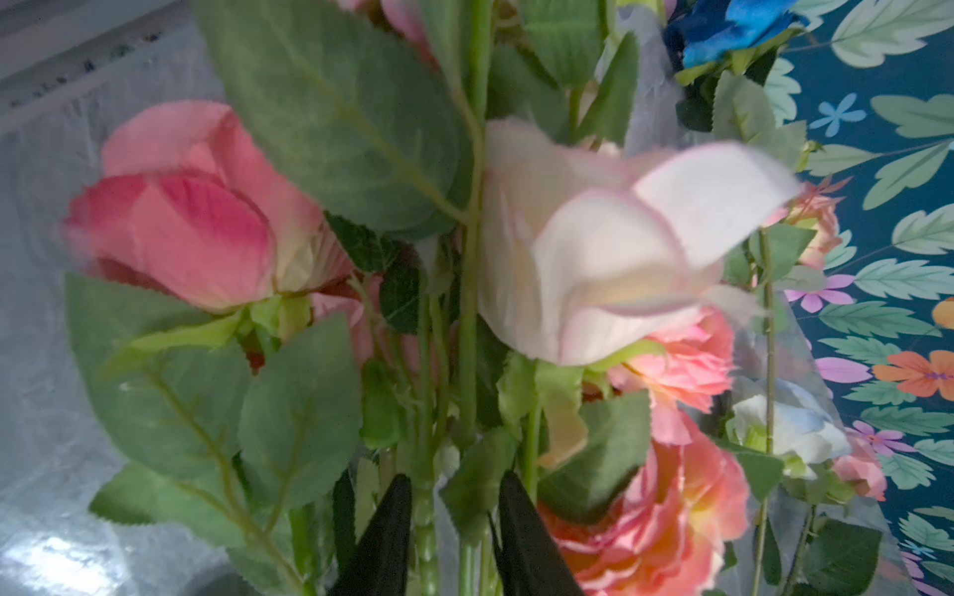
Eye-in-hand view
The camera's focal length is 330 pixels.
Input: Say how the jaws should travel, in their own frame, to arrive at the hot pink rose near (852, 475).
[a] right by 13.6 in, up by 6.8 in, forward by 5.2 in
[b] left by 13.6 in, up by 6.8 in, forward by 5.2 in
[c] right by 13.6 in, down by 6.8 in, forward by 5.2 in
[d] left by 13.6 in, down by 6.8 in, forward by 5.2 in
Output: [c]
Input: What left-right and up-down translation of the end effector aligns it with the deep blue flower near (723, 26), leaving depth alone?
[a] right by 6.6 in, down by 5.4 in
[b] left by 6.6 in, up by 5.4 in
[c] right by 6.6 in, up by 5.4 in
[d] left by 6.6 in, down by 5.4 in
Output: [c]
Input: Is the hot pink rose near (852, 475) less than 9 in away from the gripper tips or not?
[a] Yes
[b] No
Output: [b]
